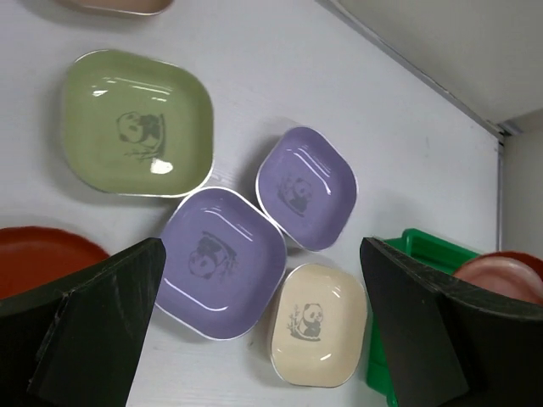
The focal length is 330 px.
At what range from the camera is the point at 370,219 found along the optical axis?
52.1 centimetres

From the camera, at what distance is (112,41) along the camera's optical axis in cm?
35.2

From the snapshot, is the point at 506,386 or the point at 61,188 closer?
the point at 506,386

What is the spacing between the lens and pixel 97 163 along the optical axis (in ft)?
1.07

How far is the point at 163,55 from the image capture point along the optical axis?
1.246 ft

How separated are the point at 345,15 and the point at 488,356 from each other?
2.000 ft

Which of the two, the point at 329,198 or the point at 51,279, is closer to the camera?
the point at 51,279

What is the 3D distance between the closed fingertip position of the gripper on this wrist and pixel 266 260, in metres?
0.26

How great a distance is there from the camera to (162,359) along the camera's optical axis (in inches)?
13.36

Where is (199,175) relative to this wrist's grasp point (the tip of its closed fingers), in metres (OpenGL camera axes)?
(-0.074, 0.051, -0.209)

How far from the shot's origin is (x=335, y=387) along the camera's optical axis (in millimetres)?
448

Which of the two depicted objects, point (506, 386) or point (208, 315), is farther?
point (208, 315)

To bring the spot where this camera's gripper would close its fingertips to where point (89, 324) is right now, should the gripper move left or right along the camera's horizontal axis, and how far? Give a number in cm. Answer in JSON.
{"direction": "left", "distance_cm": 4.5}

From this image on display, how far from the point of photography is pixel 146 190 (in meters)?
0.34

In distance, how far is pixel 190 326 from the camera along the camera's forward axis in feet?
1.07

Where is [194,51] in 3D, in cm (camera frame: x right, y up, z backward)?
(-9.6, 19.1, -40.1)

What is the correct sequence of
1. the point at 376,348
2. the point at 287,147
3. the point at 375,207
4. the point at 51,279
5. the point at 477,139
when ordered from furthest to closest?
the point at 477,139
the point at 375,207
the point at 376,348
the point at 287,147
the point at 51,279

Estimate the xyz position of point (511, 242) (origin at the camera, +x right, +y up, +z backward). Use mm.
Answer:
(548, -80, -758)

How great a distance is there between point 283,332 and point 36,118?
13.93 inches

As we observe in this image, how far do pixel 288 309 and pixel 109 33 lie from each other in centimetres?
37.8

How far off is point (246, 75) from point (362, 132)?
0.701ft

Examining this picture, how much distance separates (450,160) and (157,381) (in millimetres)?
633

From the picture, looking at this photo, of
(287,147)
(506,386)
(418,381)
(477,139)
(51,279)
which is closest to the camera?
(506,386)

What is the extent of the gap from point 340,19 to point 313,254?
1.282ft

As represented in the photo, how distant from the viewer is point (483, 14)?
0.53m

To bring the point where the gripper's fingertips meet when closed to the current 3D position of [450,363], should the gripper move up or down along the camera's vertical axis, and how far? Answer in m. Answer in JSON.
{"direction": "down", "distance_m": 0.020}

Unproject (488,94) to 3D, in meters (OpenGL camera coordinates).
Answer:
(0.458, 0.243, -0.701)
